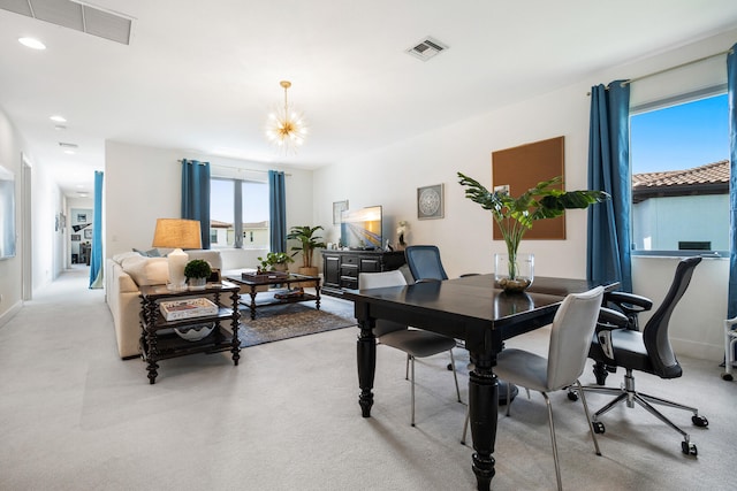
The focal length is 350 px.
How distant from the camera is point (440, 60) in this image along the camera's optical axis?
11.0 feet

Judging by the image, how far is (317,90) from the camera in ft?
13.0

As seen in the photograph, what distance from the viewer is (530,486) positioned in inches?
57.9

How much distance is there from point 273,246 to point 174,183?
2.21 m

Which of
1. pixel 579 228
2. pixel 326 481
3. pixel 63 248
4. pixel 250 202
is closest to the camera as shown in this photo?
pixel 326 481

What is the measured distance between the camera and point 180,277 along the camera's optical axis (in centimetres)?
287

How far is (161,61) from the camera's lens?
3.30m

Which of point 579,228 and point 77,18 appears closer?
point 77,18

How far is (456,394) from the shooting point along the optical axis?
92.0 inches

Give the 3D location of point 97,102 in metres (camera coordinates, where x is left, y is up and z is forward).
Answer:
(3.32, 1.75, 4.27)

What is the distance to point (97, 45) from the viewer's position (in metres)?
3.03

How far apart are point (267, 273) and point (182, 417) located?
3.21m

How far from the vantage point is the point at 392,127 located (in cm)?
529

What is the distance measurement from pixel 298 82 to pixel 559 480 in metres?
3.90

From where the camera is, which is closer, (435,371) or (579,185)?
(435,371)

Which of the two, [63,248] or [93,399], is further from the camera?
[63,248]

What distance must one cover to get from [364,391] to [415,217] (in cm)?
400

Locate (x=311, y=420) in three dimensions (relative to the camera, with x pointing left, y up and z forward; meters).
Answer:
(0.33, -1.02, 2.02)

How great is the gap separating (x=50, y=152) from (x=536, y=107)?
846cm

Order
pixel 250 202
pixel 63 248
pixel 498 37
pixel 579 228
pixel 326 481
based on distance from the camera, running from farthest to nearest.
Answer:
pixel 63 248
pixel 250 202
pixel 579 228
pixel 498 37
pixel 326 481

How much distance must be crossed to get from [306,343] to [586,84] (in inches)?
158

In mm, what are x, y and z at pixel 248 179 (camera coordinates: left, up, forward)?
(2589, 1412, 7488)

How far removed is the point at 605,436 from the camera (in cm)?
184
